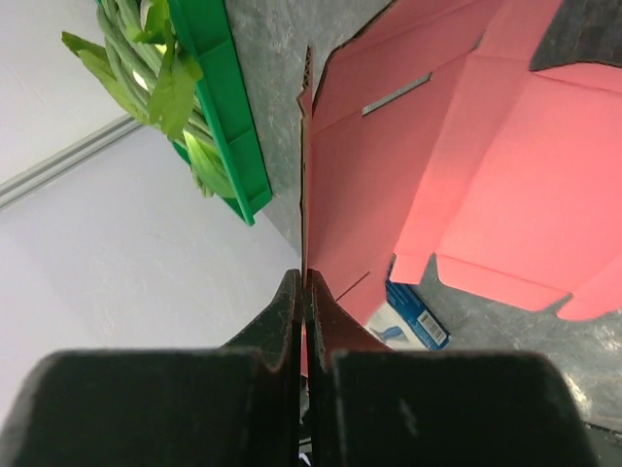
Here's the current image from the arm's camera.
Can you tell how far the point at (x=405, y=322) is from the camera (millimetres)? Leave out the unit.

431

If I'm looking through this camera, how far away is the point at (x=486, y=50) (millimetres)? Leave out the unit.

159

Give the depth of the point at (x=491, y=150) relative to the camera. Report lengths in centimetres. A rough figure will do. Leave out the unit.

19

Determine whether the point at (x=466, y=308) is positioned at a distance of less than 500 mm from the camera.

yes

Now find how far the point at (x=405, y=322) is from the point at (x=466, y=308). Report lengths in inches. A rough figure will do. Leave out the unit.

3

